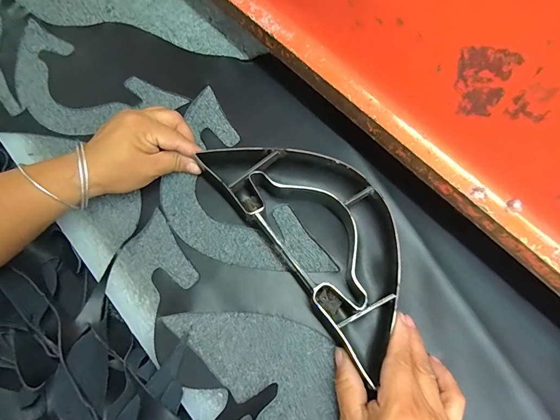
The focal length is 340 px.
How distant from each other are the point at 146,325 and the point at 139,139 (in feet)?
0.57

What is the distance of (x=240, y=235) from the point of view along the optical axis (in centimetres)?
34.9

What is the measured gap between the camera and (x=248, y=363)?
30.5 cm

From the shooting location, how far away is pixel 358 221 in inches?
13.52

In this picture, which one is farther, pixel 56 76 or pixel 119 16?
pixel 119 16

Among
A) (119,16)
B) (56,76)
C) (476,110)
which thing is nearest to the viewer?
(476,110)

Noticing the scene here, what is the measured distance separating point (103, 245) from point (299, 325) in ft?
0.69

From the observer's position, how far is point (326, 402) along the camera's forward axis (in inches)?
11.63

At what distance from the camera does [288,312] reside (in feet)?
1.05

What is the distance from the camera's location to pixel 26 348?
34.2 cm

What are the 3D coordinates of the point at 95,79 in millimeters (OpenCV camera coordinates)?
(-223, -158, 413)

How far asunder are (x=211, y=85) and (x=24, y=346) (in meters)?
0.34

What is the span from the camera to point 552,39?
0.19 metres

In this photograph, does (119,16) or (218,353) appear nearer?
(218,353)

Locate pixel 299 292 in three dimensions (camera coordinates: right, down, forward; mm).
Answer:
(19, 80, 328)

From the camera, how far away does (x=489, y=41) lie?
218mm

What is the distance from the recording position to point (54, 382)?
0.29m

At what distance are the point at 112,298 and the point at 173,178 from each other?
0.439 ft

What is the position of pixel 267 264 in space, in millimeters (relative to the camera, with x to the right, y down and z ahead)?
(-13, 54, 340)

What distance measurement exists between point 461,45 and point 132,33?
1.305 feet

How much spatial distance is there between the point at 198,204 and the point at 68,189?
11.9 cm

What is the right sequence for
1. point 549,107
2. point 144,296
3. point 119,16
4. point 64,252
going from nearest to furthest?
1. point 549,107
2. point 144,296
3. point 64,252
4. point 119,16

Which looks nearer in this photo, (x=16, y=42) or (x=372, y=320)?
(x=372, y=320)
